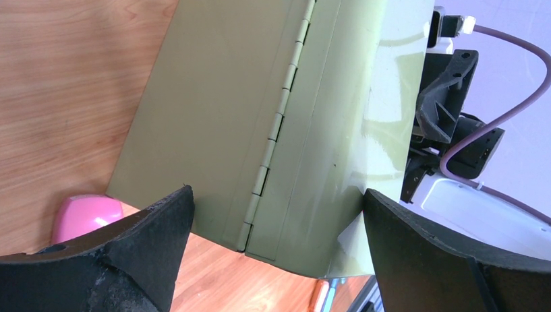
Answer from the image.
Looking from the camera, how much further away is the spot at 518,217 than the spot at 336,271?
211 mm
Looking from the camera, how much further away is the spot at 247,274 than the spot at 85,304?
292 mm
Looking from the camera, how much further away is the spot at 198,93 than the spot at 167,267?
64 mm
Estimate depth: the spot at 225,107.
158 mm
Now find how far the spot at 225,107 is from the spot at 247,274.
265 mm
